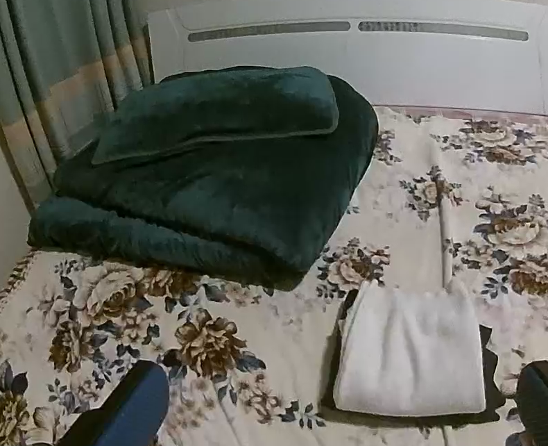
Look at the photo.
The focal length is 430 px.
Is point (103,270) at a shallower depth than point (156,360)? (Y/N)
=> N
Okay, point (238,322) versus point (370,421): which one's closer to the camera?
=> point (370,421)
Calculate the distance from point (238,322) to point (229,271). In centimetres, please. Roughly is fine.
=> 13 cm
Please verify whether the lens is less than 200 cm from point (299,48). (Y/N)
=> Y
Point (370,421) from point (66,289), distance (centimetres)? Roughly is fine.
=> 82 cm
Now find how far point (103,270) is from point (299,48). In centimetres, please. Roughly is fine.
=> 120 cm
